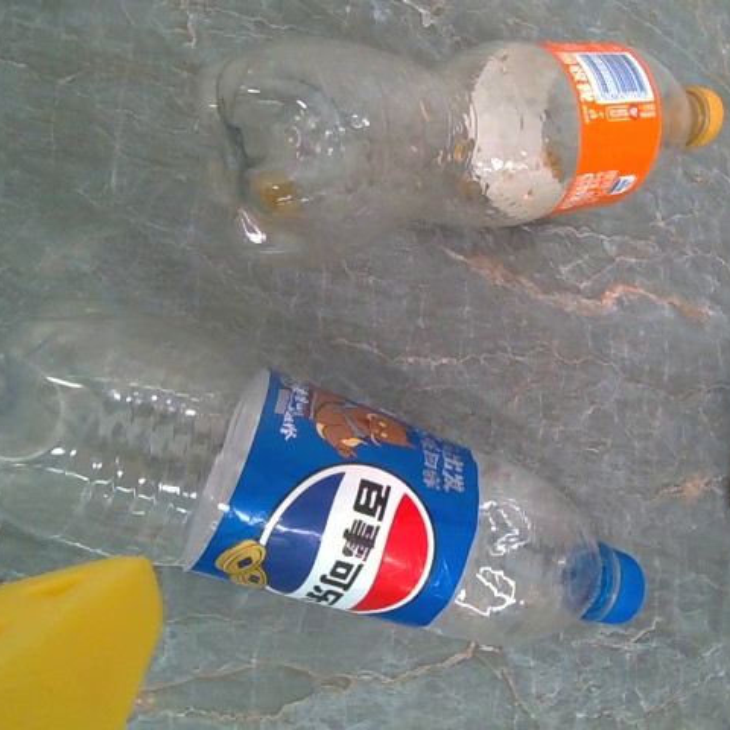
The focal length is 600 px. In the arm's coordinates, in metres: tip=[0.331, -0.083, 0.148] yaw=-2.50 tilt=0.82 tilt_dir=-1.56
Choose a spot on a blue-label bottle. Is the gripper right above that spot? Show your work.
Blue-label bottle: at (379, 516)
Where the gripper would land: (295, 541)
Offset right in the picture ≈ 0.024 m
Offset up in the picture ≈ 0.006 m
Picture right, in the arm's axes = (cos(yaw), sin(yaw)) = (cos(-2.50), sin(-2.50)) = (-0.801, -0.598)
Picture up, in the arm's axes = (-sin(yaw), cos(yaw)) = (0.598, -0.801)
Move = offset right × picture right + offset up × picture up = 0.024 × (-0.801, -0.598) + 0.006 × (0.598, -0.801) = (-0.016, -0.019) m
Target = tip + move = (0.331, -0.083) + (-0.016, -0.019) = (0.315, -0.102) m
Distance to move = √((-0.016)² + (-0.019)²) = 0.025 m
Lined up (within 0.02 m)? 0.025 ≥ 0.02, so no
